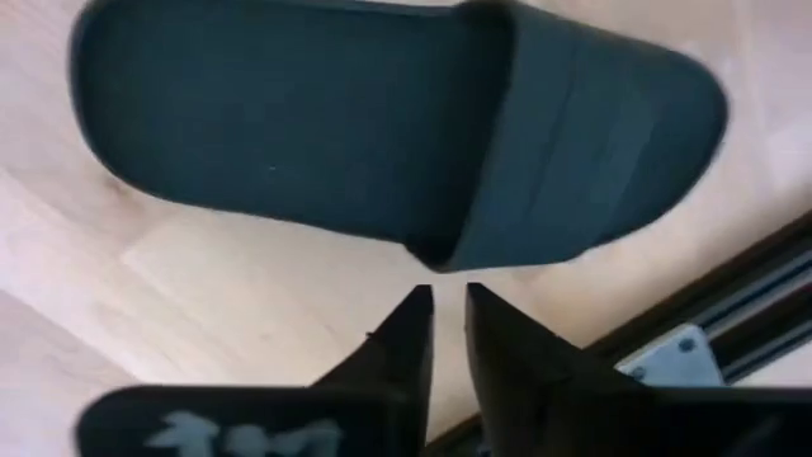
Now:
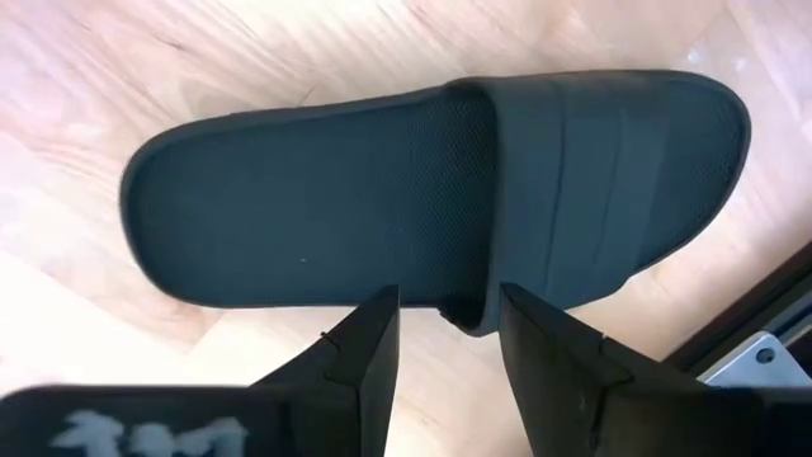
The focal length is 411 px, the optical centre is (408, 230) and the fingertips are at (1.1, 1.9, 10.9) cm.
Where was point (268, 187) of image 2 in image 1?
[251, 76]
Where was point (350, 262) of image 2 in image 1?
[323, 178]
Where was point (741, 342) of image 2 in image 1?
[667, 330]
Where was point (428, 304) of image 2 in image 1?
[396, 239]
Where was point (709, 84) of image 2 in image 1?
[706, 74]
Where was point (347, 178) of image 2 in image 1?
[337, 87]
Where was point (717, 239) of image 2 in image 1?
[664, 233]
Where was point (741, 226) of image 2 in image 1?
[687, 225]
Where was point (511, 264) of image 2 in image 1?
[492, 210]
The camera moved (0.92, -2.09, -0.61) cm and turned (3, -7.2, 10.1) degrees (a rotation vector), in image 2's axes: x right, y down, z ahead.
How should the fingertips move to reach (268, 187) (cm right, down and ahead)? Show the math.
In image 1: (251, 76)
Lens distortion: small
Corrected for the turn = (251, 76) rotated by (-3, 7.2, -10.1) degrees = (289, 129)
Disparity in y = 129 - 187 = -58 px
Pixels from centre = 129 - 230 = -101 px
Depth = (focal length * move down - pixels from centre * move ahead) / disparity = (411 * (-2.09) - (-101) * (-0.61)) / (-58) = (-858.99 - 61.61) / (-58) = -920.6 / (-58) = 15.9 cm
Right of the camera = (x - centre x) * depth / focal length = (268 - 408) * 15.9 / 411 = -5.4 cm
Down from the camera = (y - centre y) * depth / focal length = (187 - 230) * 15.9 / 411 = -1.7 cm
Offset = (right, down, depth) - fingertips = (-5.4, -1.7, 15.9) - (1.1, 1.9, 10.9) = (-6.5, -3.6, 5.0) cm
Between the fingers? no
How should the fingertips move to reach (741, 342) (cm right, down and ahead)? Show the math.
In image 1: (667, 330)
Lens distortion: small
Corrected for the turn = (667, 330) rotated by (-3, 7.2, -10.1) degrees = (767, 307)
Disparity in y = 307 - 342 = -35 px
Pixels from centre = 307 - 230 = 77 px
Depth = (focal length * move down - pixels from centre * move ahead) / disparity = (411 * (-2.09) - 77 * (-0.61)) / (-35) = (-858.99 - (-46.97)) / (-35) = -812.02 / (-35) = 23.2 cm
Right of the camera ≈ 19.1 cm
Down from the camera ≈ 6.4 cm
Offset = (right, down, depth) - fingertips = (19.1, 6.4, 23.2) - (1.1, 1.9, 10.9) = (18.0, 4.5, 12.3) cm
Between the fingers? no
